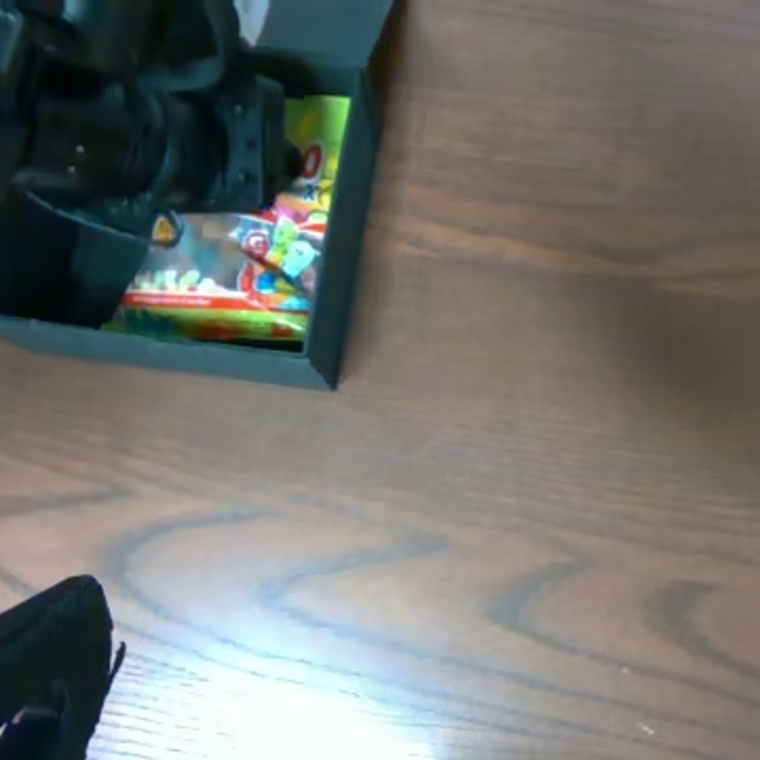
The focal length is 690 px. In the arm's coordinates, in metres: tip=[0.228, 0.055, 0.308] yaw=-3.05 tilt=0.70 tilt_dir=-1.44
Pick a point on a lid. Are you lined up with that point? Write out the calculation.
Lid: pixel (347, 41)
Going straight down, the gripper lands at: (452, 584)
Gap right in the picture ≈ -0.062 m
Gap up in the picture ≈ 0.311 m
Picture right, in the arm's axes = (cos(yaw), sin(yaw)) = (cos(-3.05), sin(-3.05)) = (-0.996, -0.091)
Picture up, in the arm's axes = (-sin(yaw), cos(yaw)) = (0.091, -0.996)
Move = gap right × picture right + gap up × picture up = -0.062 × (-0.996, -0.091) + 0.311 × (0.091, -0.996) = (0.090, -0.304) m
Target = tip + move = (0.228, 0.055) + (0.090, -0.304) = (0.318, -0.249) m
Distance to move = √(0.090² + (-0.304)²) = 0.317 m
Lined up (within 0.02 m)? 0.317 ≥ 0.02, so no
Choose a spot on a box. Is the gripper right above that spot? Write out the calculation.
Box: pixel (55, 271)
Going straight down, the gripper lands at: (452, 584)
Gap right in the picture ≈ -0.259 m
Gap up in the picture ≈ 0.194 m
Picture right, in the arm's axes = (cos(yaw), sin(yaw)) = (cos(-3.05), sin(-3.05)) = (-0.996, -0.091)
Picture up, in the arm's axes = (-sin(yaw), cos(yaw)) = (0.091, -0.996)
Move = gap right × picture right + gap up × picture up = -0.259 × (-0.996, -0.091) + 0.194 × (0.091, -0.996) = (0.276, -0.170) m
Target = tip + move = (0.228, 0.055) + (0.276, -0.170) = (0.504, -0.115) m
Distance to move = √(0.276² + (-0.170)²) = 0.324 m
Lined up (within 0.02 m)? 0.324 ≥ 0.02, so no
